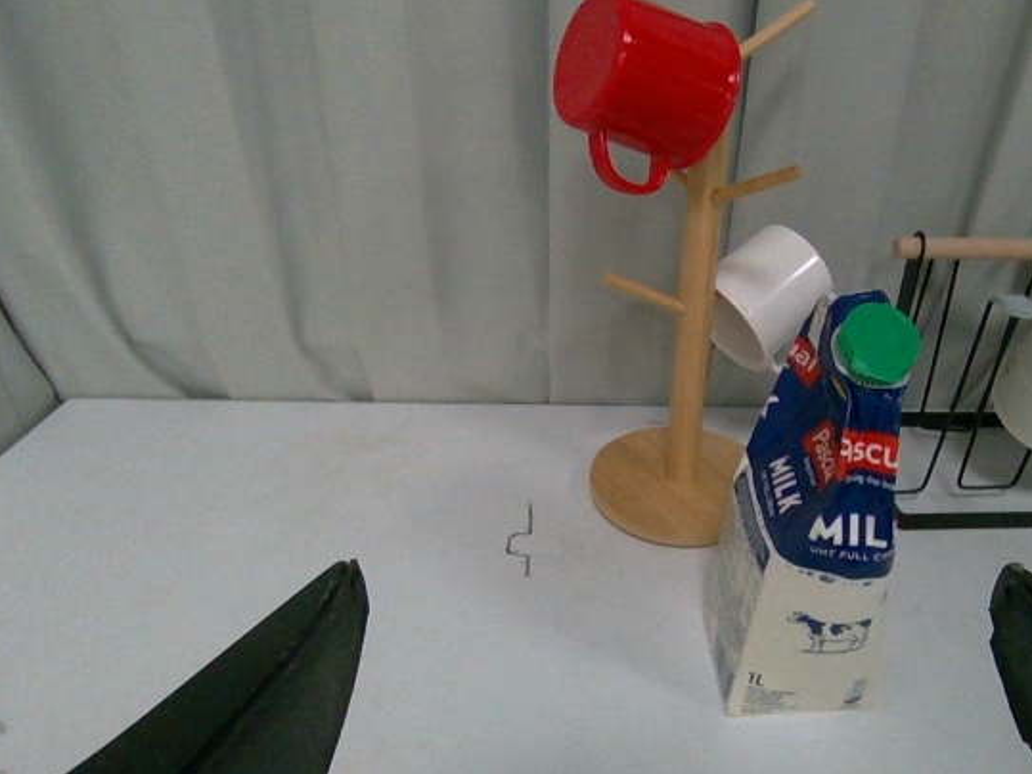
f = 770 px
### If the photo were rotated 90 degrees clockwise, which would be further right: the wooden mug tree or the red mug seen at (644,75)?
the red mug

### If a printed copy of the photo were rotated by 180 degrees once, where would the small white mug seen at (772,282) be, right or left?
left

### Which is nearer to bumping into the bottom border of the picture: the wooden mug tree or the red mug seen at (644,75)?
the wooden mug tree

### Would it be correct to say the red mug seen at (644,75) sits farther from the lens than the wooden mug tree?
no

